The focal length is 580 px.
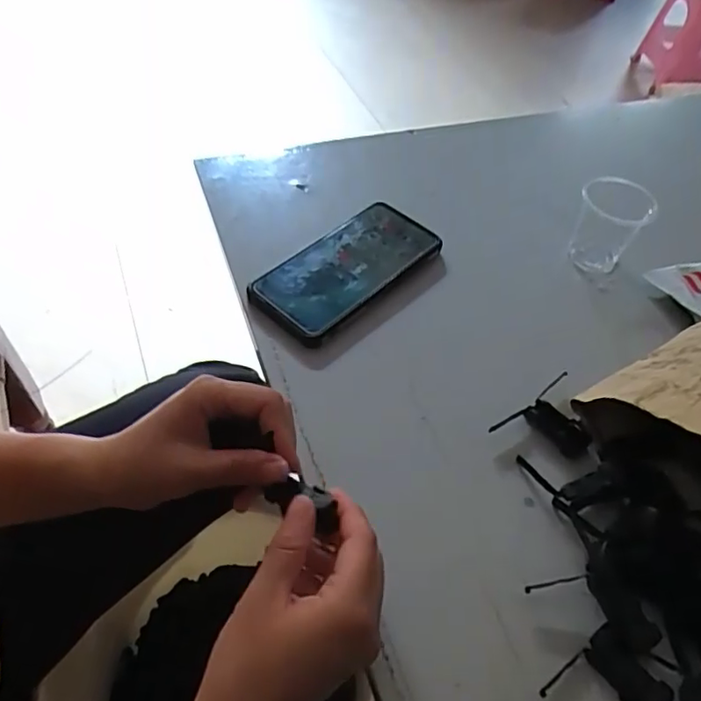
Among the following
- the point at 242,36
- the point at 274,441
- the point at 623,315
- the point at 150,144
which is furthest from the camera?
the point at 150,144

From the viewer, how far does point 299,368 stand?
1.418ft

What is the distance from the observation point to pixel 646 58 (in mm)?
2046

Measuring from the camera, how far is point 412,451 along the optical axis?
16.22 inches

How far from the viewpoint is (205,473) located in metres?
0.313

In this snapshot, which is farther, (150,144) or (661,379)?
(150,144)

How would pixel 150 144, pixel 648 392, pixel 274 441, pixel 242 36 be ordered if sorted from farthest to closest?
pixel 150 144 > pixel 242 36 > pixel 648 392 > pixel 274 441

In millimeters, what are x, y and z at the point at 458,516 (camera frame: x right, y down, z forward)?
(70, 108, 375)

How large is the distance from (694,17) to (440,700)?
7.478 feet

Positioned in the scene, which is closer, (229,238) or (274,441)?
(274,441)

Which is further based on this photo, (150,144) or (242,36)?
(150,144)

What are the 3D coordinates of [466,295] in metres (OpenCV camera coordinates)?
(0.104, -0.050, 0.521)

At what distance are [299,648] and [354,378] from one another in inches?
8.30

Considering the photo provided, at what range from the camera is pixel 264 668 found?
25.8 cm

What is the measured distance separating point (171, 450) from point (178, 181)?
23.30 inches

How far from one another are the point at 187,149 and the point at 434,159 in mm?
321

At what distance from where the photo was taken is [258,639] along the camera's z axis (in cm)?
26.2

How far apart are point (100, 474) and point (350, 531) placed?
0.143 m

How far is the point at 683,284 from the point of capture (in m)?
0.508

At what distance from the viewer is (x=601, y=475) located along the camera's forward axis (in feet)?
1.226

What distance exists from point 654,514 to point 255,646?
0.795 ft

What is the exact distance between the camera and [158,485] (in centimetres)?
32.1

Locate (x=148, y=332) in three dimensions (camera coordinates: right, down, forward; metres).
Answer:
(-0.402, -0.036, 1.146)
